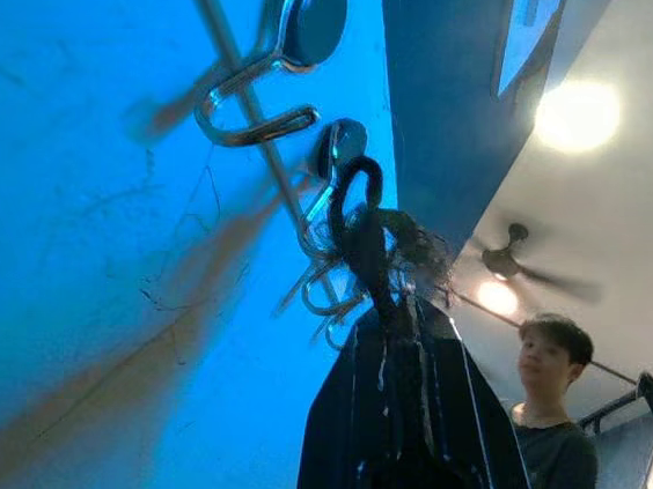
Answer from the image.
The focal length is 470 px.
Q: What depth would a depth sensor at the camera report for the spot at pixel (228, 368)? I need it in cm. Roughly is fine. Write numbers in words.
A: fourteen centimetres
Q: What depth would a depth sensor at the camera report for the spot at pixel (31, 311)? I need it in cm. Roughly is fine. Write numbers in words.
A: eight centimetres
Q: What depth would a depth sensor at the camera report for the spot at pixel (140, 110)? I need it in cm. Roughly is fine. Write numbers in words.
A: seven centimetres
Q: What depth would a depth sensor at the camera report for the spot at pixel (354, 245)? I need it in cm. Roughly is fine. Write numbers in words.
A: ten centimetres
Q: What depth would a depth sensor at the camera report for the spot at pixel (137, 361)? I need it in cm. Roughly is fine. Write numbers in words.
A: ten centimetres
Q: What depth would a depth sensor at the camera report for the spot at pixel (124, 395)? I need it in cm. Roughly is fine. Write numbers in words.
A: eleven centimetres
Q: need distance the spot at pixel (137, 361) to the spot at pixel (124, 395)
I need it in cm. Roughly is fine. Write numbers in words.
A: one centimetre
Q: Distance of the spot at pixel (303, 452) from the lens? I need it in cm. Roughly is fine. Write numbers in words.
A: seven centimetres
